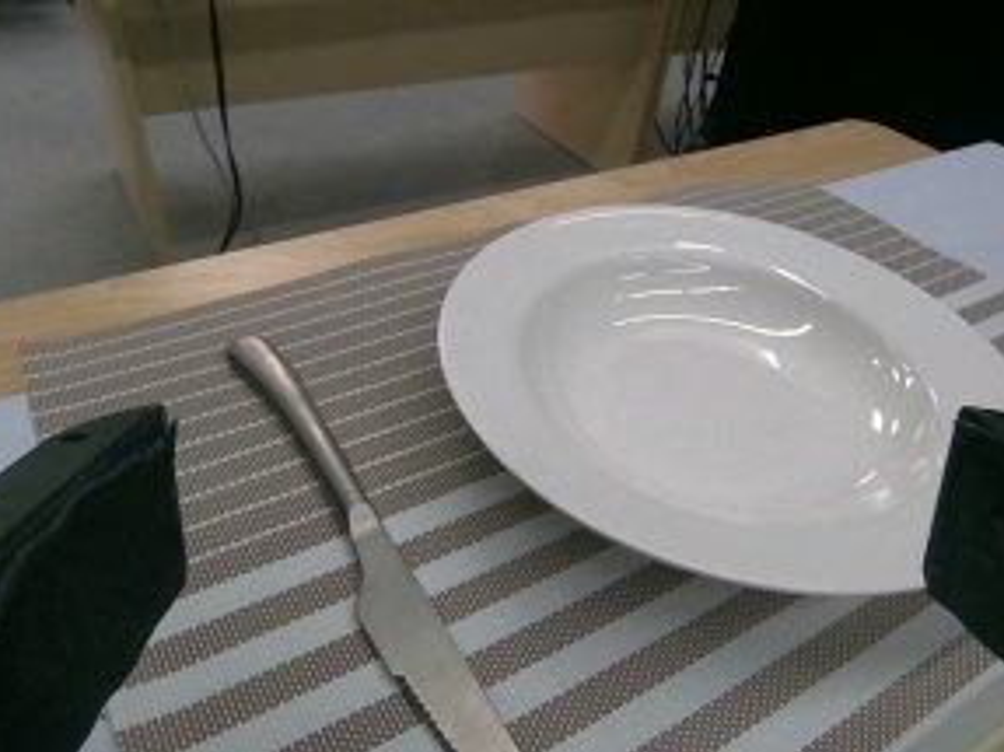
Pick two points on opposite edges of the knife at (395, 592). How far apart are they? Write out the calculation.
True size ~ 2.0 cm
Edge pixels: (359, 614), (416, 580)
Size in the image = sqrt((416 - 359)**2 + (614 - 580)**2) = 66 px
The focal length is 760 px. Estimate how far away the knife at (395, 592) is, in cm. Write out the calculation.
Distance from the camera = focal length * true size / size in the image = 760 * 2.0 / 66 = 23.0 cm
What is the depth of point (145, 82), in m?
1.282
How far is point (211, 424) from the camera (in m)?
0.281
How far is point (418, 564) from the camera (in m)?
0.241
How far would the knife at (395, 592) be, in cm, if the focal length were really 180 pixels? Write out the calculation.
Distance from the camera = focal length * true size / size in the image = 180 * 2.0 / 66 = 5.5 cm
